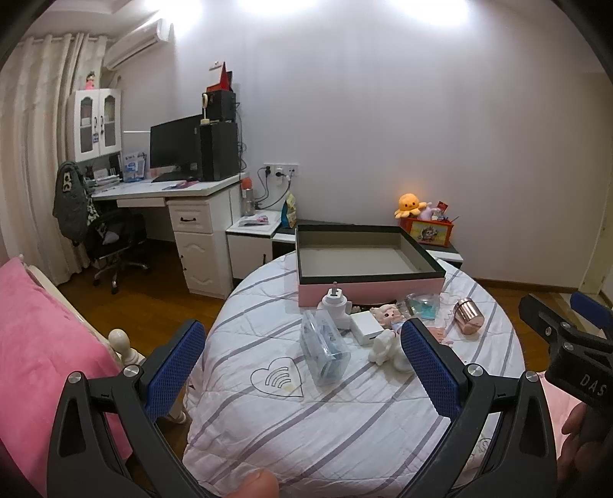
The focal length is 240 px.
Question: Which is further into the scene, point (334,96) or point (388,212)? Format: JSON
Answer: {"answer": "point (388,212)"}

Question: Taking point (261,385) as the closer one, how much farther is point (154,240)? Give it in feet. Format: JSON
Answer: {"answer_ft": 6.0}

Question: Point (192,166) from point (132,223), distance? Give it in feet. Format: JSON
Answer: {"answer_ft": 2.3}

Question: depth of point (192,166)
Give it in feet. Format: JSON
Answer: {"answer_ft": 5.0}

